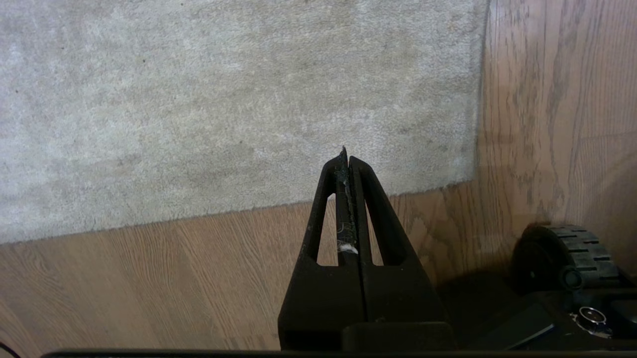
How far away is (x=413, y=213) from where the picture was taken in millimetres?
515

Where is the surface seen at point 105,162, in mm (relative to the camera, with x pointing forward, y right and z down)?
(479, -320, -32)

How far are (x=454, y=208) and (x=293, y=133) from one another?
0.912 feet

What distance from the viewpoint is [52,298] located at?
0.611 metres

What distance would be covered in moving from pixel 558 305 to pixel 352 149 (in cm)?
29.9

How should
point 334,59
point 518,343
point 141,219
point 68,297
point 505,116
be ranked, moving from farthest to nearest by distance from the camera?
point 68,297
point 141,219
point 505,116
point 334,59
point 518,343

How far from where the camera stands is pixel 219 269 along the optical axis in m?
0.565

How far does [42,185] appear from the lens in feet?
1.647

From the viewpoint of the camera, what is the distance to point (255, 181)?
484 mm

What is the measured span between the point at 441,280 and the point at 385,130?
0.986 ft

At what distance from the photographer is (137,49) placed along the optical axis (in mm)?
413

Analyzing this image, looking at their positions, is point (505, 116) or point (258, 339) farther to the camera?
point (258, 339)

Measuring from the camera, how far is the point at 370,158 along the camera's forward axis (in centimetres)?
45.6

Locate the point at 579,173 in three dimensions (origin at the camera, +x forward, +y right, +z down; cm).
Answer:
(48.0, 39.0, -1.6)

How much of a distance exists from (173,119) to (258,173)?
13.8 centimetres

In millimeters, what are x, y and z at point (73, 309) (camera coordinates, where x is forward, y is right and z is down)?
(619, -475, 242)

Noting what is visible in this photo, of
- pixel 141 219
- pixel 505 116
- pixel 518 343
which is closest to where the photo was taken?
pixel 518 343

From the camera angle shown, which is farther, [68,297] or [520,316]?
[68,297]

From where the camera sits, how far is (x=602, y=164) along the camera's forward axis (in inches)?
18.64

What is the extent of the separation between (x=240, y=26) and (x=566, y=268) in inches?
18.82

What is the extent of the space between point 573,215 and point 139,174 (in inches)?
26.75

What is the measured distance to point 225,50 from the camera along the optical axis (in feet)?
1.350
